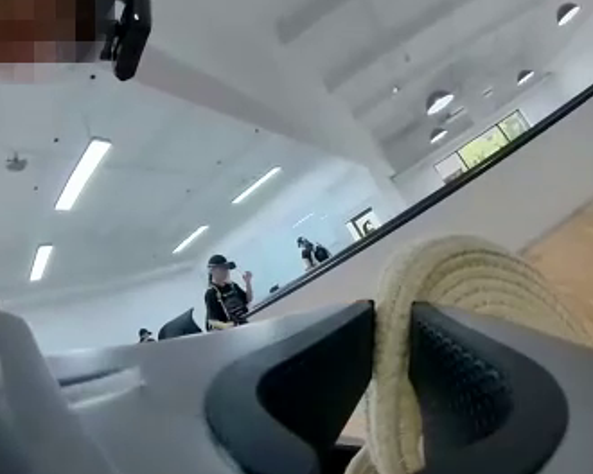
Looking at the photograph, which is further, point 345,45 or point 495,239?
point 345,45

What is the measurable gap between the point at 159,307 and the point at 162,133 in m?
4.33

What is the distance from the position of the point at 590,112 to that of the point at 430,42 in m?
5.24

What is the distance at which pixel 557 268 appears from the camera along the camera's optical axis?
0.37 meters

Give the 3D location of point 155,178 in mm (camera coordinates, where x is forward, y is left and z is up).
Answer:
(5108, 2667, 969)

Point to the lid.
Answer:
(435, 273)

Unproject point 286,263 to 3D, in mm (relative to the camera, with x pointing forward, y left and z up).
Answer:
(6434, 228, -586)

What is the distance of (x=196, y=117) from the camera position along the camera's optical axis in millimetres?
4060

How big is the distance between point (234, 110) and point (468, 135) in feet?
20.73

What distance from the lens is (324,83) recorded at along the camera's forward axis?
14.422 feet

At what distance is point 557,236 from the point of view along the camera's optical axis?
460mm

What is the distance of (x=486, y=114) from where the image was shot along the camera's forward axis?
208.36 inches

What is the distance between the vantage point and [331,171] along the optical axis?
5.81 metres

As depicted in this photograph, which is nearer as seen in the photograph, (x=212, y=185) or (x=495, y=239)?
(x=495, y=239)

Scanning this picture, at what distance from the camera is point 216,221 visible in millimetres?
7289

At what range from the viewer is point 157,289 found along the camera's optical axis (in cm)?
690.5

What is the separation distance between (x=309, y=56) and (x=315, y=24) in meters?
0.62

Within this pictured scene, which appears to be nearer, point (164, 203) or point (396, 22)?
point (396, 22)
